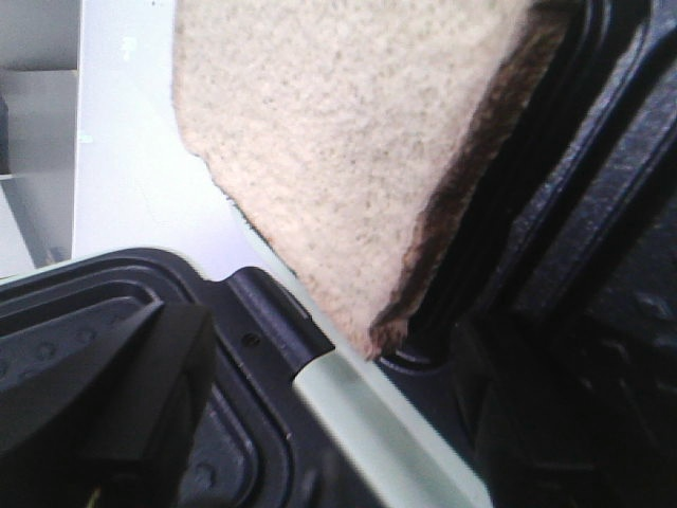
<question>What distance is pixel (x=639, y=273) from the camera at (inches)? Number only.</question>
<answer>4.4</answer>
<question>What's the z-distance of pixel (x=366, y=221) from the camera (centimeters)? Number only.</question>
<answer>14.2</answer>
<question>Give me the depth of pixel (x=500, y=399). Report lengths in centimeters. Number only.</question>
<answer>8.5</answer>
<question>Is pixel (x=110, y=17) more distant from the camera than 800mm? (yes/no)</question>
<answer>No</answer>
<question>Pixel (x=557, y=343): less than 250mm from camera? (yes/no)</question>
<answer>Yes</answer>
